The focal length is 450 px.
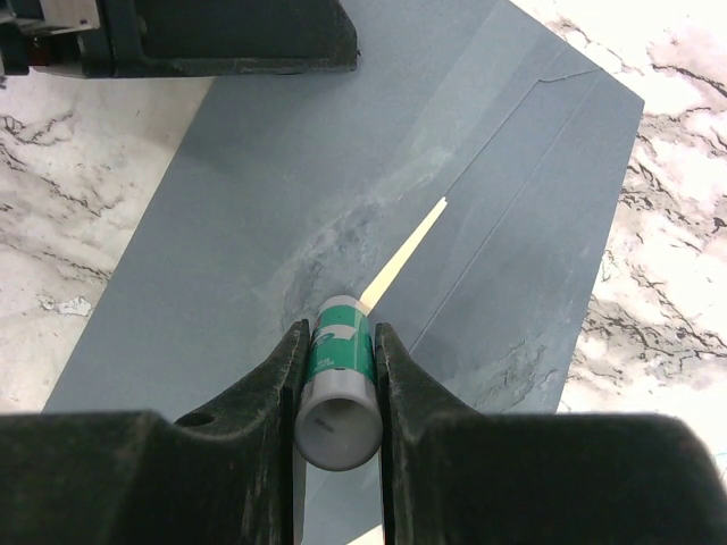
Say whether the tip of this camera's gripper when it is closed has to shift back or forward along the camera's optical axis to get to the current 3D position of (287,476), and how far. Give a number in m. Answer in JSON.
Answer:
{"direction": "back", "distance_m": 0.055}

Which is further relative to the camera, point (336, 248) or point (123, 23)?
point (336, 248)

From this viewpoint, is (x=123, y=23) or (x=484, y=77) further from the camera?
(x=484, y=77)

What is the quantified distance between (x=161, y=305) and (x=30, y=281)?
0.166 ft

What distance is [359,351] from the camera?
11.8 centimetres

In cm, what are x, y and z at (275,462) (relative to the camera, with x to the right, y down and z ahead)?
(-1.7, 3.5, 8.2)

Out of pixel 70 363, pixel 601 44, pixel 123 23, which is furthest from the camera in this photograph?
pixel 70 363

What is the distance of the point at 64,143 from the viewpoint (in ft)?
0.51

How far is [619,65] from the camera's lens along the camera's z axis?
15.0 centimetres

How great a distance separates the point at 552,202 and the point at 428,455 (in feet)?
0.46

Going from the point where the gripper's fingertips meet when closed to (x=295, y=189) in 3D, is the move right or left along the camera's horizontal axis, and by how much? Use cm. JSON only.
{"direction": "left", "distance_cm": 2.0}

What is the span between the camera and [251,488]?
0.07 meters

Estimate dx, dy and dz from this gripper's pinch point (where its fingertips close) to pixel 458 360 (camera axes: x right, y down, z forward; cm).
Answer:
(4.2, 1.4, 2.6)

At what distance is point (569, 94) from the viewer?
0.15 metres

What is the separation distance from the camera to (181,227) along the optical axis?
162 mm

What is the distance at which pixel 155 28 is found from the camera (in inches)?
3.72

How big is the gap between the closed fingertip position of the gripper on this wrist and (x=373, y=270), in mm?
28

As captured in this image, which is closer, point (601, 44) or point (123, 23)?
point (123, 23)

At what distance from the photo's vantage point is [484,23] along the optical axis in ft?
0.48

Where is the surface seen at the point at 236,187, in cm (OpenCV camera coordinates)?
(-4.6, -3.1, 15.9)

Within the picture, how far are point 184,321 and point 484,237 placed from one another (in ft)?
0.39

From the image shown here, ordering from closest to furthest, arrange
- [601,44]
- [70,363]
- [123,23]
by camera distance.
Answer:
[123,23] → [601,44] → [70,363]

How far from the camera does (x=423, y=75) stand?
0.493ft

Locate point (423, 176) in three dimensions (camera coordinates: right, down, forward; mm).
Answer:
(20, -35, 158)

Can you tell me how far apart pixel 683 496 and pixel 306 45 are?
131 mm

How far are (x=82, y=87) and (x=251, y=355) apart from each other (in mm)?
112

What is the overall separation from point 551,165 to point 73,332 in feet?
0.63
